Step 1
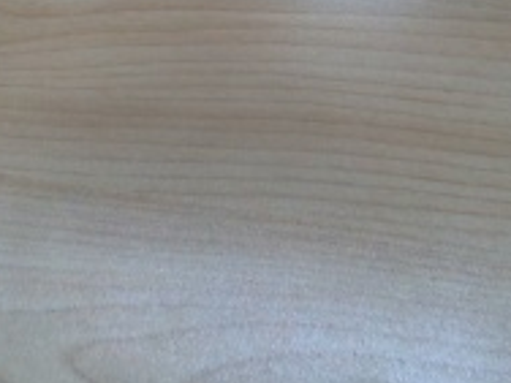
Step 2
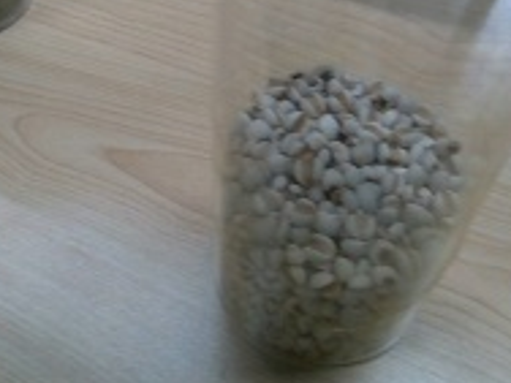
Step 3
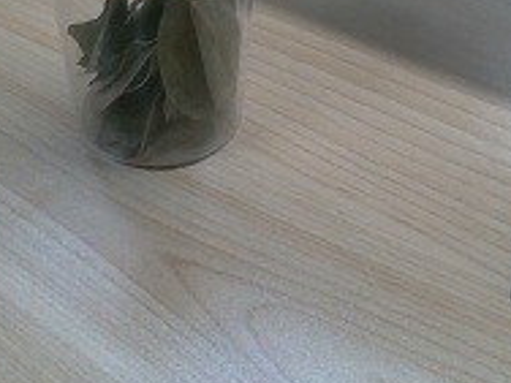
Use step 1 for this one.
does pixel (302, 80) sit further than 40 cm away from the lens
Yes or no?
No.
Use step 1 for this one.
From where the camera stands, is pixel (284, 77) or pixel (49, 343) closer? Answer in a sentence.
The nearer to the camera, of pixel (284, 77) and pixel (49, 343), is pixel (49, 343).
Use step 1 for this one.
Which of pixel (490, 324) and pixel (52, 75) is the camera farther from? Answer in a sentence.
Of pixel (490, 324) and pixel (52, 75), the more distant from the viewpoint is pixel (52, 75).
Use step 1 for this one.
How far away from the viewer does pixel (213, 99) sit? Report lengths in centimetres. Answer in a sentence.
The estimated depth of pixel (213, 99) from the camera is 17.3 cm.
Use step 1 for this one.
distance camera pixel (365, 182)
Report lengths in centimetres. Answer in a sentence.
Pixel (365, 182) appears at a camera distance of 16.1 cm.
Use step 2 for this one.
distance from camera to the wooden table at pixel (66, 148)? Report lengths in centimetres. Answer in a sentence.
The wooden table at pixel (66, 148) appears at a camera distance of 22.1 cm.
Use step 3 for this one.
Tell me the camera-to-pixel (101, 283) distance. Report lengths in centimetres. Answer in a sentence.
In camera coordinates, pixel (101, 283) has a depth of 17.8 cm.
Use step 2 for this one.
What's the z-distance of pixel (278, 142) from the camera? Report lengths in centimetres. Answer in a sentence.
Relative to the camera, pixel (278, 142) sits at a depth of 14.9 cm.
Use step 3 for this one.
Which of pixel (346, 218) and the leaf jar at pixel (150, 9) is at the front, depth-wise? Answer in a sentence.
Between the leaf jar at pixel (150, 9) and pixel (346, 218), the nearer to the camera turns out to be the leaf jar at pixel (150, 9).
